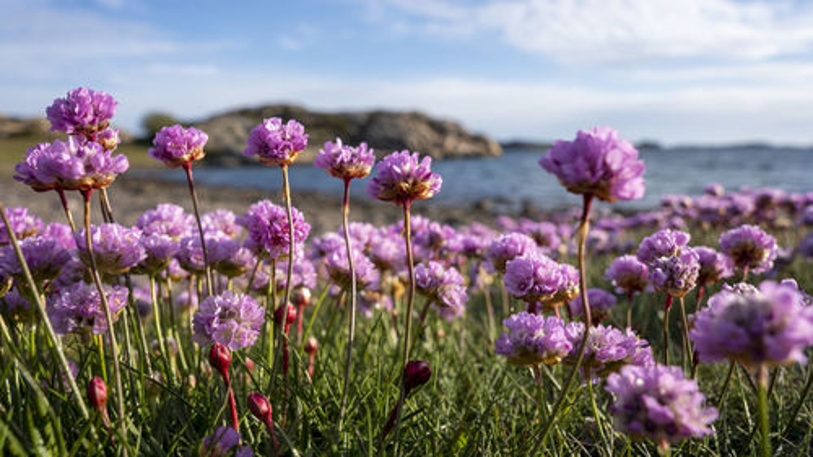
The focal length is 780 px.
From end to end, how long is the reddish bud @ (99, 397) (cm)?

1.2 cm

